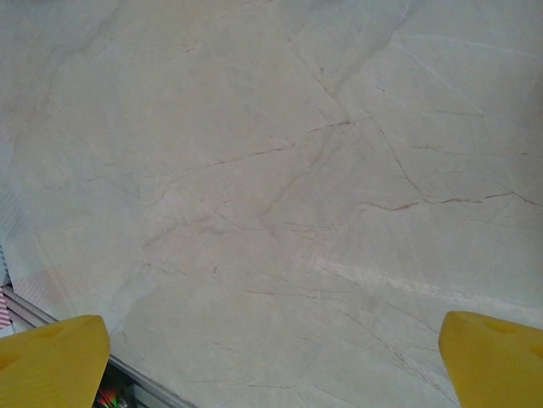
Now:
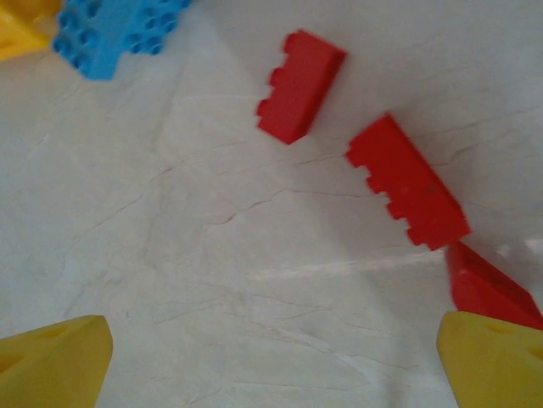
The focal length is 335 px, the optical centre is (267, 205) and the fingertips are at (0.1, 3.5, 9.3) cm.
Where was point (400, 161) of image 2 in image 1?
out of view
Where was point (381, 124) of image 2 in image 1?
out of view
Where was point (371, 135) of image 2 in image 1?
out of view
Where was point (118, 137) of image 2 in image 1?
[293, 66]
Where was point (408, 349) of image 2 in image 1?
out of view
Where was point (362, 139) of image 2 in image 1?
out of view
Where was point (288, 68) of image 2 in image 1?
out of view
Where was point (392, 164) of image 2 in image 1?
out of view
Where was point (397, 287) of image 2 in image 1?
out of view
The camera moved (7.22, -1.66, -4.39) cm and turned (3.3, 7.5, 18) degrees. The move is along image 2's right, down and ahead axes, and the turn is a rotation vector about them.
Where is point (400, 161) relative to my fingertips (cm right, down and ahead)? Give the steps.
In image 1: out of view, so can't triangulate
Estimated depth ~ 14.4 cm
Right of the camera = (x - centre x) * depth / focal length = (400 - 267) * 14.4 / 335 = 5.7 cm
Down from the camera = (y - centre y) * depth / focal length = (161 - 205) * 14.4 / 335 = -1.9 cm
From the fingertips = (right, down, depth) - fingertips = (5.7, -1.9, 14.4) - (0.1, 3.5, 9.3) = (5.6, -5.4, 5.1) cm
Is that point where the fingertips would close? no
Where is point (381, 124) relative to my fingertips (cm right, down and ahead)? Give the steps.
In image 1: out of view, so can't triangulate
Estimated depth ~ 14.3 cm
Right of the camera = (x - centre x) * depth / focal length = (381 - 267) * 14.3 / 335 = 4.9 cm
Down from the camera = (y - centre y) * depth / focal length = (124 - 205) * 14.3 / 335 = -3.5 cm
From the fingertips = (right, down, depth) - fingertips = (4.9, -3.5, 14.3) - (0.1, 3.5, 9.3) = (4.8, -7.0, 5.0) cm
Is that point where the fingertips would close? no
